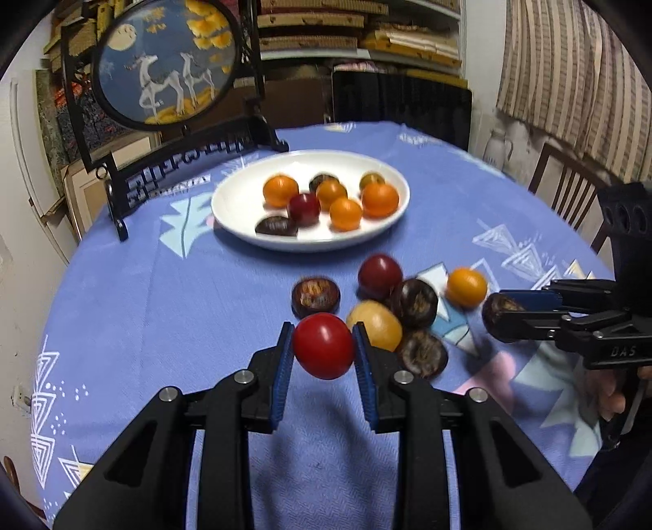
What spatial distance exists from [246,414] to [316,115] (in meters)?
1.34

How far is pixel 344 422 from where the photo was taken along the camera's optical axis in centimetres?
14.4

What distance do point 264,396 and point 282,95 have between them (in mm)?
1302

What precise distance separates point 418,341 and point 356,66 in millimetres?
1428

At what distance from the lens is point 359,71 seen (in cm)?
94.9

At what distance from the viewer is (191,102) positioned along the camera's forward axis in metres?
0.35

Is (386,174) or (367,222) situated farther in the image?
(386,174)

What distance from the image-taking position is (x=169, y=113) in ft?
1.07

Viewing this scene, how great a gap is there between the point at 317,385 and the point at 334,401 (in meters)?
0.02

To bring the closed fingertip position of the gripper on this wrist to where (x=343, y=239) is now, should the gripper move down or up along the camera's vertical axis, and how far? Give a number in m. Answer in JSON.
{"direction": "up", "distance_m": 0.061}

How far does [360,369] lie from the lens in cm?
9.2

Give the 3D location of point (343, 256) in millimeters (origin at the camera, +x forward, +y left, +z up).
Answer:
(261, -21, 13)

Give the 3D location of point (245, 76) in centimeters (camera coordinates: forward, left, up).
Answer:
(91.1, 37.7, 93.6)

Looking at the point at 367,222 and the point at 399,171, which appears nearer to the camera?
the point at 367,222

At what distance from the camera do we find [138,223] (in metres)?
0.33

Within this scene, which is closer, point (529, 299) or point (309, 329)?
point (309, 329)

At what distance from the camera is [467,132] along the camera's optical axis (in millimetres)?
1305

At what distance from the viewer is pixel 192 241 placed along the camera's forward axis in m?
0.29

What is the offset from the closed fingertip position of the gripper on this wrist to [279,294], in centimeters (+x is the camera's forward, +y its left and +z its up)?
(9.5, 3.9, 1.1)

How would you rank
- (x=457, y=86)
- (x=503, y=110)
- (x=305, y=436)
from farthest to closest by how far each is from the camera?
(x=457, y=86), (x=503, y=110), (x=305, y=436)

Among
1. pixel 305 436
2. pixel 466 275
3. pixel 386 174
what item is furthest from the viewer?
pixel 386 174

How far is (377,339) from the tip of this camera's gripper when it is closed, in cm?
4.7

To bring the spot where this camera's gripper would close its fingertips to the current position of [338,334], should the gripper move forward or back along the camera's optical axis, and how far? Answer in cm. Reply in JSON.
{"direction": "back", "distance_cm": 2.3}

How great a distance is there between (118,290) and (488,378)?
0.39 m

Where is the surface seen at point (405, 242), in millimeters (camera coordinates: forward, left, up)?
(277, -95, 30)

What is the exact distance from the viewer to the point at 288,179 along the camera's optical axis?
0.30 m

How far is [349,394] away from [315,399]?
0.02m
